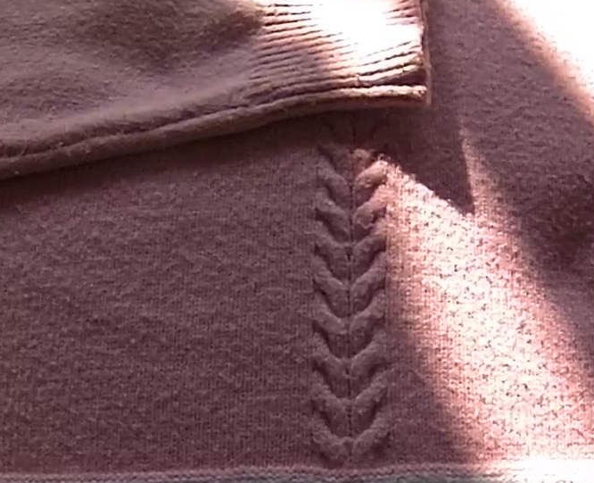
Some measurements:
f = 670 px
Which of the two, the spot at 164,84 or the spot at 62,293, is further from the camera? the spot at 164,84
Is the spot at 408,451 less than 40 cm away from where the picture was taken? yes
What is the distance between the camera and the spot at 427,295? 18.2 cm
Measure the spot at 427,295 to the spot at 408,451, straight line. 4.3 cm
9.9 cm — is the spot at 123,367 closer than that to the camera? no
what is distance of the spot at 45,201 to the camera 19.5 cm
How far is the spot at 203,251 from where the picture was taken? 18.7 cm
